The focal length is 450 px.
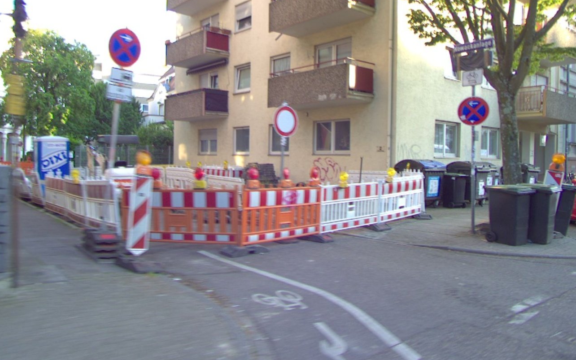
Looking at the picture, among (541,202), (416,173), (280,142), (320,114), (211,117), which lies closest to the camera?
(541,202)

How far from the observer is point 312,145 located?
56.3ft

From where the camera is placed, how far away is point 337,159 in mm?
16339

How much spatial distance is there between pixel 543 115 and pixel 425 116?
320 inches

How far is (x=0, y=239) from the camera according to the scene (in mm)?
6790

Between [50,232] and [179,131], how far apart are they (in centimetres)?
1691

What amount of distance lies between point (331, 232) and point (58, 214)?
21.1 ft

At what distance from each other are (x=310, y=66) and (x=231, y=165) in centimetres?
542

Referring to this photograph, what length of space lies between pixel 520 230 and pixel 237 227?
544 cm

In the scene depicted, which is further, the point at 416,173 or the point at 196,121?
the point at 196,121

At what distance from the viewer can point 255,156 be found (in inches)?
769

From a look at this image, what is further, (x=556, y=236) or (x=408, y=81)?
(x=408, y=81)

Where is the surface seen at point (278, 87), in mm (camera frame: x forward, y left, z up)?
(16278, 363, 3252)

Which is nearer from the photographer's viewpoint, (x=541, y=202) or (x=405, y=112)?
(x=541, y=202)

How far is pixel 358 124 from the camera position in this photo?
1562 centimetres

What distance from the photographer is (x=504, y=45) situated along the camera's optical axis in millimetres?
10042

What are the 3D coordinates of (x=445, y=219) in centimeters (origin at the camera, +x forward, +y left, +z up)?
(1147, -376, -91)

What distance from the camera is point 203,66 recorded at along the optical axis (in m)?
21.9

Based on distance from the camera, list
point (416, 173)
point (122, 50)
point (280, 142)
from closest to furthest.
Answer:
point (122, 50) → point (416, 173) → point (280, 142)

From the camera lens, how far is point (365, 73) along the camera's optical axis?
48.4ft

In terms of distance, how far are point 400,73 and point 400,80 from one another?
0.21m

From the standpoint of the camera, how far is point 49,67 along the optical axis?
4496 cm

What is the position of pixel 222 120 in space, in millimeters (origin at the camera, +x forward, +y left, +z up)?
(21214, 3167, 2773)
